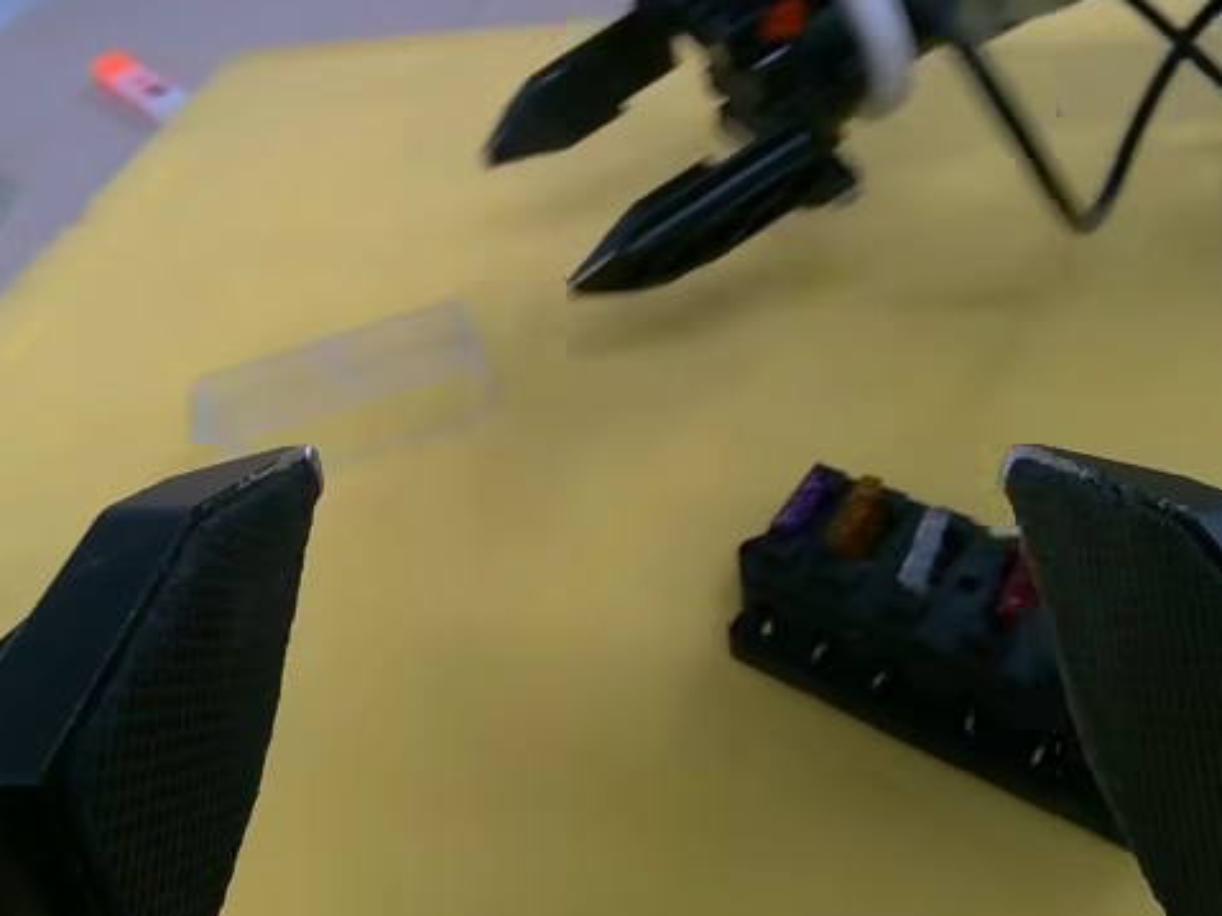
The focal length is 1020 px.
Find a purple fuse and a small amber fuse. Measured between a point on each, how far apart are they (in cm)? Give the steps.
Purple fuse: pixel (812, 491), depth ≈ 23.3 cm
Small amber fuse: pixel (858, 529), depth ≈ 21.7 cm
Gap in the image plane ≈ 0.9 cm
Depth gap = 23.3 - 21.7 = 1.6 cm
Distance = √(gap in the image plane² + depth gap²) = √(0.9² + 1.6²) = 1.8 cm
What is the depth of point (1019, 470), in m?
0.10
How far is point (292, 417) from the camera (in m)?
0.33
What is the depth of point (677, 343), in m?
0.32
